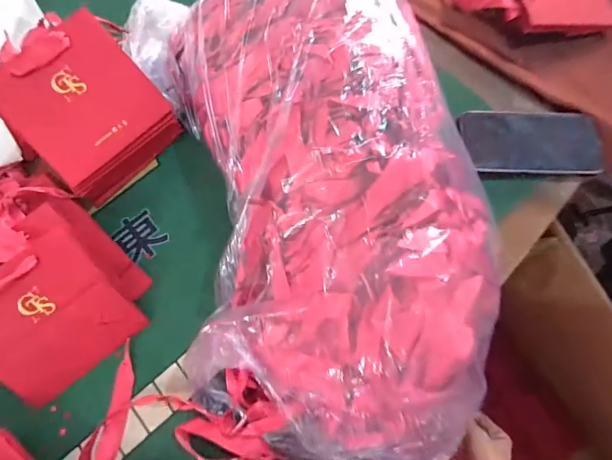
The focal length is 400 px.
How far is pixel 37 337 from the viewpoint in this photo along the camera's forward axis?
0.41 metres

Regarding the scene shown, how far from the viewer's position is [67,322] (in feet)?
1.36

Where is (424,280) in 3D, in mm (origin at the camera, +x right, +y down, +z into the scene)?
(99, 42, 336)

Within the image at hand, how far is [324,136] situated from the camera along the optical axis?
35.1 cm

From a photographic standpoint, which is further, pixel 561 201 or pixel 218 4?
pixel 561 201

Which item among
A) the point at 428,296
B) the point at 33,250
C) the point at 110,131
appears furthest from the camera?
the point at 110,131

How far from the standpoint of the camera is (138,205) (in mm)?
487

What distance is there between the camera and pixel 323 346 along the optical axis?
1.118 ft

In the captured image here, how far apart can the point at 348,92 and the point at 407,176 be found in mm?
90

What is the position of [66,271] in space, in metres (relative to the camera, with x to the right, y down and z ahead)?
(-0.247, 0.043, 0.406)

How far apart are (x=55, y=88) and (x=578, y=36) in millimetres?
654

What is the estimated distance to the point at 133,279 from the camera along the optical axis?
443mm

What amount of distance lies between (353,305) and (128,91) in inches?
13.14

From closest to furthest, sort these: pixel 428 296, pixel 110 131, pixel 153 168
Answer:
pixel 428 296 → pixel 110 131 → pixel 153 168

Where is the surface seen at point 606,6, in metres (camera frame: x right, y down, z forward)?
(0.399, -0.296, 0.525)

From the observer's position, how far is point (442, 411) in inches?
14.42

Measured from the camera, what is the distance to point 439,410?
1.190ft

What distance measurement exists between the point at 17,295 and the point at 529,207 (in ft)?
1.83

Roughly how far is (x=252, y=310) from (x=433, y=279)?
0.17 m

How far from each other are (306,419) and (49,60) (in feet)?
1.43

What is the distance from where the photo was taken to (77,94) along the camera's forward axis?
41.9cm

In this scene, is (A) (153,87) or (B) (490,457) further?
(B) (490,457)
